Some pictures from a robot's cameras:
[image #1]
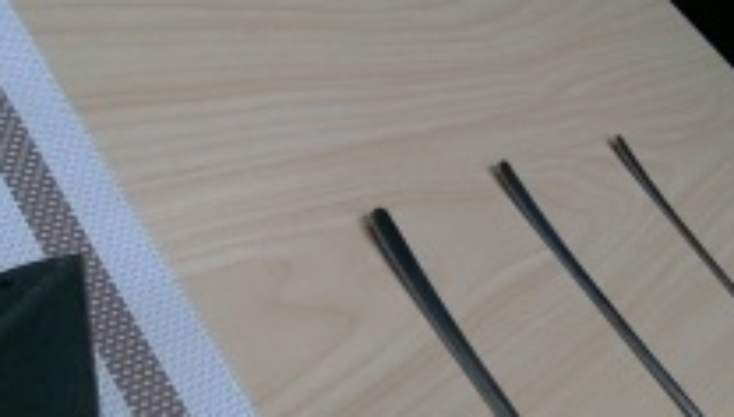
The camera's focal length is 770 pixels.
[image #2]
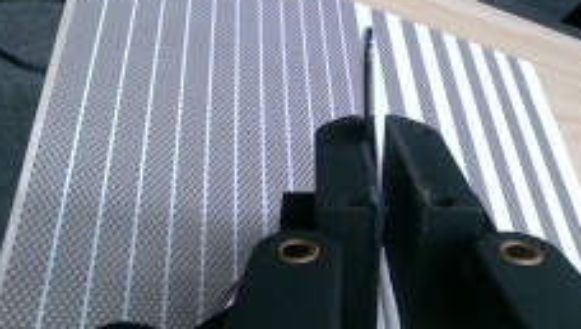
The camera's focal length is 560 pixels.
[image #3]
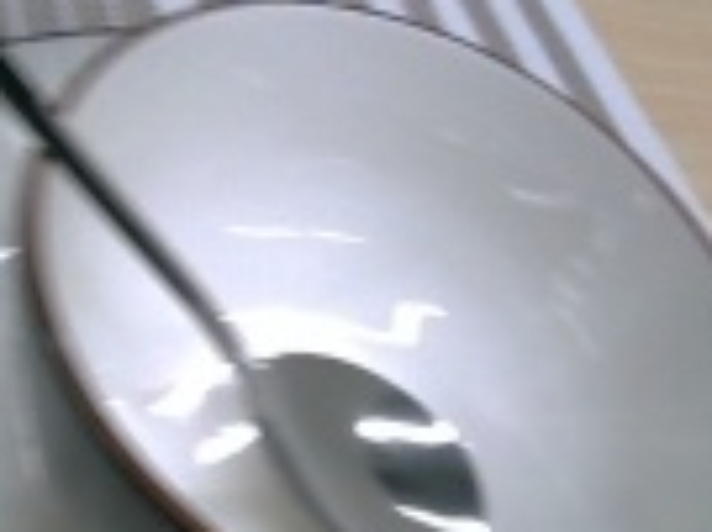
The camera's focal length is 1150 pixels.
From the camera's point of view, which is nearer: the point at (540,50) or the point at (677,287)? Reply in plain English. The point at (677,287).
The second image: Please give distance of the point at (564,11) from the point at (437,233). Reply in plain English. Approximately 229.2 cm.
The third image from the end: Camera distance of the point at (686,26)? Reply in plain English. Looks like 55.5 cm.
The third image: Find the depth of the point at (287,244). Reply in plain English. Roughly 19.8 cm.
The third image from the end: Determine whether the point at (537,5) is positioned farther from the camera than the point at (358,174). Yep
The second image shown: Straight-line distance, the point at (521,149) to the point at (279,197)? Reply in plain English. About 17.4 cm, straight-line.
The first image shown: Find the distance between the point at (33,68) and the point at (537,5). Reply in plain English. Roughly 29.8 cm in a straight line.
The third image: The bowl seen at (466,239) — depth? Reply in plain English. Roughly 20.4 cm.
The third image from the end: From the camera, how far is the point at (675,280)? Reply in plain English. Approximately 32.0 cm.
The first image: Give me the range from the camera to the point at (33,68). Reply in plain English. 20.5 cm from the camera.
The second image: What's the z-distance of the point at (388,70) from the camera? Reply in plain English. Its depth is about 31.9 cm.
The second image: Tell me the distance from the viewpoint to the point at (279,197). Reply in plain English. 24.1 cm or so.
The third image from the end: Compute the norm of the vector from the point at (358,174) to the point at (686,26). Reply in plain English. About 40.2 cm apart.
